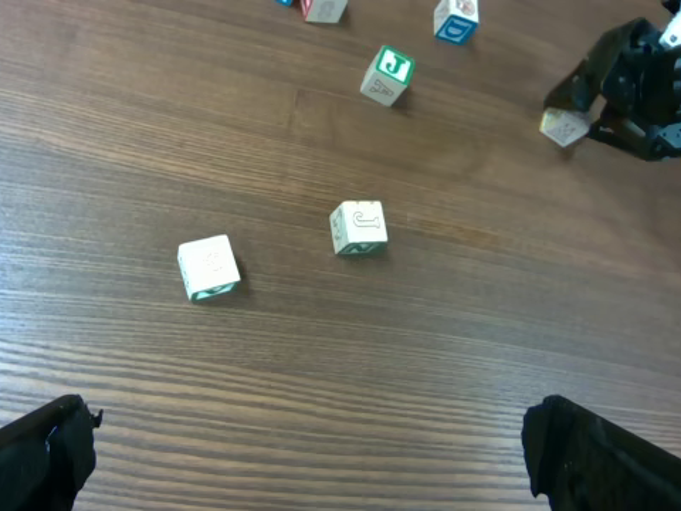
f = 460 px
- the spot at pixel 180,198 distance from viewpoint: 307 millimeters
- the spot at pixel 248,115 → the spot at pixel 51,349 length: 206 millimeters
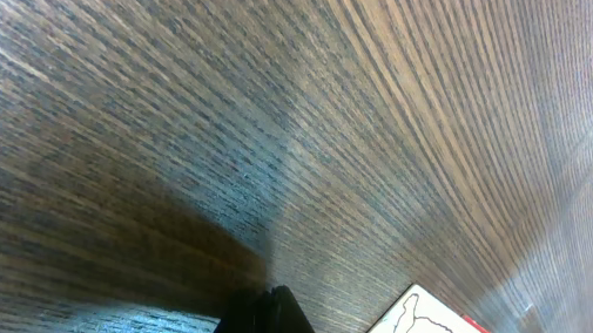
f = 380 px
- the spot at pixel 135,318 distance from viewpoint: 78 millimeters
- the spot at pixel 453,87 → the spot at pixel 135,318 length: 101 millimeters
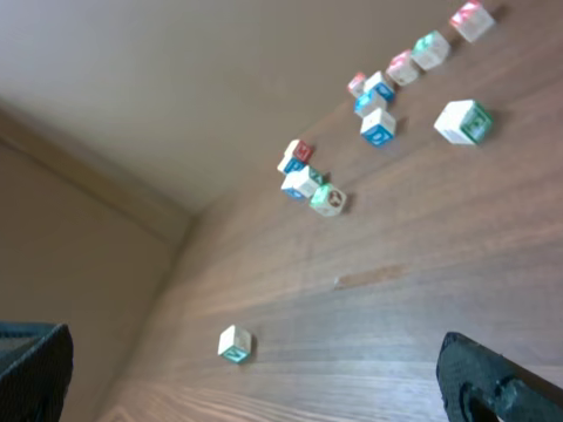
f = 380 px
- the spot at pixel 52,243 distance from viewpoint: 933 millimeters
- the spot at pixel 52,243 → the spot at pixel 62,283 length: 107 millimeters
